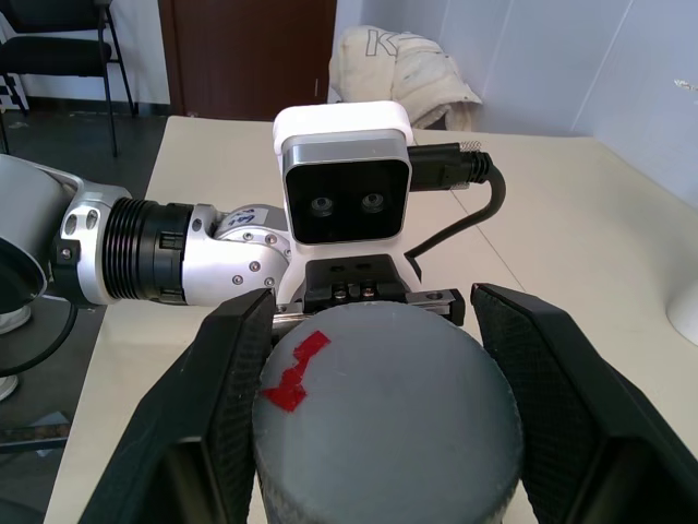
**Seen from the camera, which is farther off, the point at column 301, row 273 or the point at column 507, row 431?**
The point at column 301, row 273.

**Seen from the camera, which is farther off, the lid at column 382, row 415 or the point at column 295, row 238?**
The point at column 295, row 238.

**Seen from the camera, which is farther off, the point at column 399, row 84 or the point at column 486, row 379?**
The point at column 399, row 84.

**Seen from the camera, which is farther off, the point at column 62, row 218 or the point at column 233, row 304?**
The point at column 62, row 218.

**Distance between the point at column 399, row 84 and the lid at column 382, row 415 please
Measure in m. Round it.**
1.26 m.

